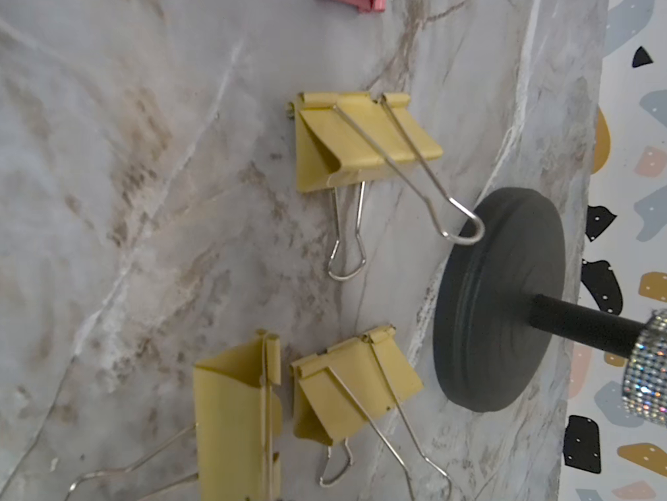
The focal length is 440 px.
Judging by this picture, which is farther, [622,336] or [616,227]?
[616,227]

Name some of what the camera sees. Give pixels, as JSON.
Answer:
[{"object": "loose yellow clip", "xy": [230, 430]}]

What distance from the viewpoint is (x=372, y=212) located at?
17.2 centimetres

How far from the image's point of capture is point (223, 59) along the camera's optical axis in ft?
0.383

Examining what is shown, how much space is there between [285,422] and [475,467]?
17.9 centimetres

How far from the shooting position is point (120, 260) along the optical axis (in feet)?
0.339

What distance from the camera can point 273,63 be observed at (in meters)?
0.129

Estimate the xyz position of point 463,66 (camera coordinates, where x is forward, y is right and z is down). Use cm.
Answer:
(20.0, 5.2, -7.1)

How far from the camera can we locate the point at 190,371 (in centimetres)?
12.3

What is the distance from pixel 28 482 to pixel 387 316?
0.137m

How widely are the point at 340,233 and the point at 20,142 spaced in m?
0.102

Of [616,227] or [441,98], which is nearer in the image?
[441,98]

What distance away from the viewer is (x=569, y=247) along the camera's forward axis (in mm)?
333

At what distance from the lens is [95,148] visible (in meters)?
0.096

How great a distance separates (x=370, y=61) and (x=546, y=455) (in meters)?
0.351

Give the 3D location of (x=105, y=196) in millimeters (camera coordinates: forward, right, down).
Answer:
(99, -54, -12)

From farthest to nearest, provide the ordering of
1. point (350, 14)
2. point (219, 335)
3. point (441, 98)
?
point (441, 98), point (350, 14), point (219, 335)

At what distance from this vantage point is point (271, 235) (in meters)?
0.138
